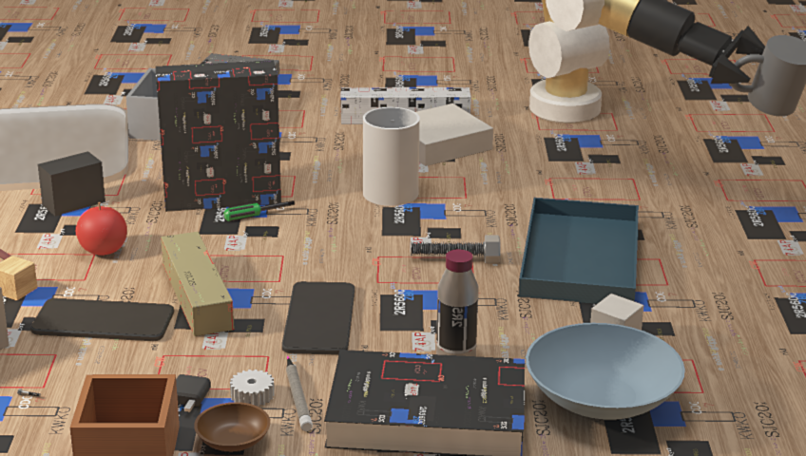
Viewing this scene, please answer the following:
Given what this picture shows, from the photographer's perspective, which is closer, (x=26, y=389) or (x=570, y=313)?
(x=26, y=389)

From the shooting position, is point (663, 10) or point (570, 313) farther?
point (663, 10)

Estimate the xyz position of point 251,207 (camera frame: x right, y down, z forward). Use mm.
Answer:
(-204, -27, 2002)

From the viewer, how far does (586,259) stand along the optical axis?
190.8 cm

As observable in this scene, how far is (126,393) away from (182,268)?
282 millimetres

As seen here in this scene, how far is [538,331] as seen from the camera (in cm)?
175.6

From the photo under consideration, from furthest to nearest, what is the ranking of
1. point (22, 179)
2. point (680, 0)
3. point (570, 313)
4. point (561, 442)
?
point (680, 0), point (22, 179), point (570, 313), point (561, 442)

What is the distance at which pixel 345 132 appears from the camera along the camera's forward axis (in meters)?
2.27

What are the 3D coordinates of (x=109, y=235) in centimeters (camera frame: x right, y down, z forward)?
(-37.0, 0.9, 188.0)

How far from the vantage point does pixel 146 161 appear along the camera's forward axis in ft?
7.12

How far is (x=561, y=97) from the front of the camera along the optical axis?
231.3 centimetres

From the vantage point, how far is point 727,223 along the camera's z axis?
6.595ft

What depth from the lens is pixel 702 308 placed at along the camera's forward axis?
180.8 centimetres

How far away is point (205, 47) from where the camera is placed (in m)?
2.59

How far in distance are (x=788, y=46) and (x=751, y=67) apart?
61.6 cm

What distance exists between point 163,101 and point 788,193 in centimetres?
87.5

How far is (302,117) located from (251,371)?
75.9 centimetres
